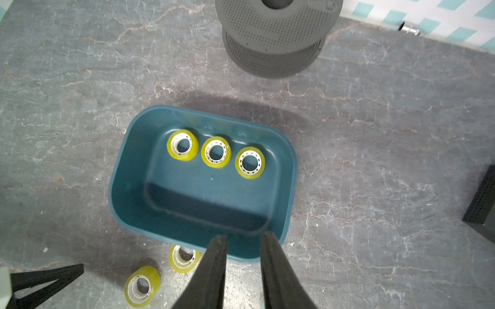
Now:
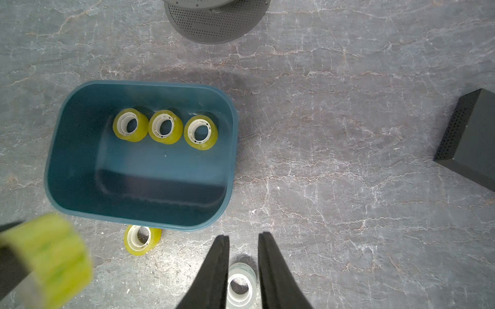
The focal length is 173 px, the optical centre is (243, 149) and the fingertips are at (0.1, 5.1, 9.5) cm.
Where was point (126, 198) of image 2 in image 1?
[172, 215]
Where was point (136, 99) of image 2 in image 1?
[194, 123]
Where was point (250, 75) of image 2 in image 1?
[298, 113]
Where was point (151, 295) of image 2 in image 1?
out of view
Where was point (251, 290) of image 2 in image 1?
out of view
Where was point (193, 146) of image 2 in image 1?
[242, 175]
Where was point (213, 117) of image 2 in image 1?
[263, 150]
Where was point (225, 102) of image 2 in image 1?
[285, 145]
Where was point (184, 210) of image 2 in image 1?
[229, 236]
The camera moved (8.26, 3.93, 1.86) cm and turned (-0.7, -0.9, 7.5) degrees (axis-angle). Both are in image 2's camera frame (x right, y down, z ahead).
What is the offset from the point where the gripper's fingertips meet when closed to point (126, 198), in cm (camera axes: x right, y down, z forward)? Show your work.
Same point in image 1: (172, 215)
Lens distortion: small
Corrected for the turn = (172, 215) rotated by (0.7, 0.9, -7.5) degrees = (184, 221)
Shift in x = 184 - 126 = 58 px
Pixels from centre = 184 - 243 = -59 px
Depth = (focal length · move right - pixels from centre · move ahead) / shift = (173 · 8.26 - (-59) · 1.86) / 58 = (1428.98 - (-109.74)) / 58 = 1538.72 / 58 = 26.5 cm
Right of the camera ≈ -17.9 cm
Down from the camera ≈ 7.0 cm
From the fingertips = (right, down, depth) - fingertips = (-17.9, 7.0, 26.5) - (0.1, 5.1, 9.5) = (-18.0, 1.9, 17.0) cm
Would the fingertips close on that exact spot? no
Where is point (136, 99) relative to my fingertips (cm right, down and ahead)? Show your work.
Same point in image 1: (194, 123)
Lens distortion: small
Corrected for the turn = (194, 123) rotated by (0.7, 0.9, -7.5) degrees = (194, 127)
Shift in x = 194 - 136 = 58 px
Pixels from centre = 194 - 243 = -49 px
Depth = (focal length · move right - pixels from centre · move ahead) / shift = (173 · 8.26 - (-49) · 1.86) / 58 = (1428.98 - (-91.14)) / 58 = 1520.12 / 58 = 26.2 cm
Right of the camera ≈ -16.3 cm
Down from the camera ≈ -7.1 cm
From the fingertips = (right, down, depth) - fingertips = (-16.3, -7.1, 26.2) - (0.1, 5.1, 9.5) = (-16.4, -12.2, 16.7) cm
Would the fingertips close on that exact spot? no
